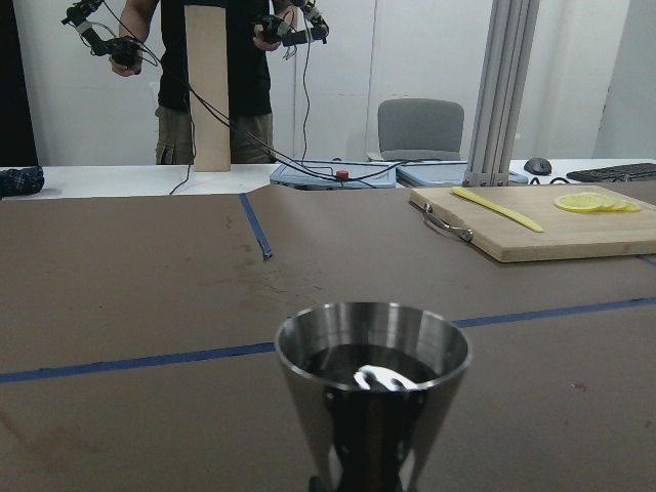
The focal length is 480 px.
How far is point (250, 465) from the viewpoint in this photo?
236 mm

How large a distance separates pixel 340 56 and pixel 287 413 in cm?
251.7

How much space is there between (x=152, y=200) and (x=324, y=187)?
1.656ft

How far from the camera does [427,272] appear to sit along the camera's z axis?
465 mm

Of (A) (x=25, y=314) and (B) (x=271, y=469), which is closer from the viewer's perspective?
(B) (x=271, y=469)

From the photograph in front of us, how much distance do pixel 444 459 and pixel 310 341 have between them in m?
0.105

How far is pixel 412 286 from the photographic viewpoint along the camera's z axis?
0.432 metres

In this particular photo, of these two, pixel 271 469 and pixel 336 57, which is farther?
pixel 336 57

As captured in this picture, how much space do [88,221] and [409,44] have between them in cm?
244.3

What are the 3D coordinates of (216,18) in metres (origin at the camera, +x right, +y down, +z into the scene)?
(-0.267, -0.550, 1.139)

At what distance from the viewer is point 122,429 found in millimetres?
254

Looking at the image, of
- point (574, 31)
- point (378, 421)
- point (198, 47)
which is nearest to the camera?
point (378, 421)

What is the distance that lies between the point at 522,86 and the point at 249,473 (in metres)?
0.690

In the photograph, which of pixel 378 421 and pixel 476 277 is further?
pixel 476 277

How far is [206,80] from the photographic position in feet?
3.878

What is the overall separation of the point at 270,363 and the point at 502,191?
0.516 meters

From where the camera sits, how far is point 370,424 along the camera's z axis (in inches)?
6.15

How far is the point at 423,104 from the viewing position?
2327 millimetres

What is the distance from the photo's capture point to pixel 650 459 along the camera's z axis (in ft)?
0.820

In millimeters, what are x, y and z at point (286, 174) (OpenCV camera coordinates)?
(-101, -177, 1140)

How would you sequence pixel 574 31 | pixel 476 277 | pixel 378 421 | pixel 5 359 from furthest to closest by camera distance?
1. pixel 574 31
2. pixel 476 277
3. pixel 5 359
4. pixel 378 421

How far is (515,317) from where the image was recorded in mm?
388

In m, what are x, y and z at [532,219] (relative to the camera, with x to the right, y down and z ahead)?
(0.247, -0.035, 0.577)
